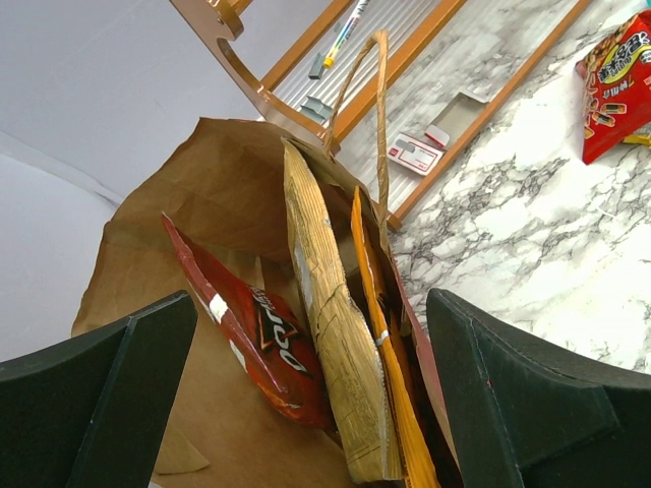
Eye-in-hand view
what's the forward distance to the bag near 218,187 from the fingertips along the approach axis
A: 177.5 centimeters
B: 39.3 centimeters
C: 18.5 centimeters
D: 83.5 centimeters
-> C
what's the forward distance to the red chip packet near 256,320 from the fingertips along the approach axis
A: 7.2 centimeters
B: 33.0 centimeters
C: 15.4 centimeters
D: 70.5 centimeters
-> A
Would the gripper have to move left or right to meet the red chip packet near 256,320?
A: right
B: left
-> B
